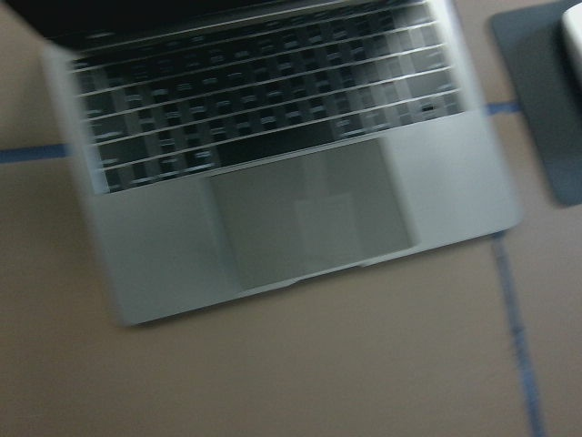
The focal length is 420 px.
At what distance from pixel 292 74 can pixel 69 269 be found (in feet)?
0.732

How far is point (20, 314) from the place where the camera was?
12.44 inches

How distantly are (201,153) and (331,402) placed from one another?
0.207m

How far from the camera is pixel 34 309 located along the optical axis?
316 millimetres

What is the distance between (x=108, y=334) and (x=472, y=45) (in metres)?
0.354

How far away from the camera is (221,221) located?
1.040ft

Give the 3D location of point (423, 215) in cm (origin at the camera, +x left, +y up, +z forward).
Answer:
(-9.9, 0.4, 31.9)

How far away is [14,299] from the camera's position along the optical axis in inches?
12.48

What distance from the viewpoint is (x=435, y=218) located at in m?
0.318

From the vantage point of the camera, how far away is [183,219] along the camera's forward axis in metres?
0.319

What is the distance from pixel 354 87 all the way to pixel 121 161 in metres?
0.183

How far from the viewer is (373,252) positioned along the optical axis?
31.6 centimetres

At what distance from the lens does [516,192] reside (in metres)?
0.322

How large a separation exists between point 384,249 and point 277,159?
10.4 centimetres

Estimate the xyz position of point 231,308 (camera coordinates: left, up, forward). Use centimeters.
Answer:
(4.5, -6.5, 31.5)

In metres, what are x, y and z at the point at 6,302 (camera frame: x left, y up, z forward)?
(0.214, -0.061, 0.317)

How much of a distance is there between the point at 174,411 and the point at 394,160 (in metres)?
0.248

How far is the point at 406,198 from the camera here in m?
0.319
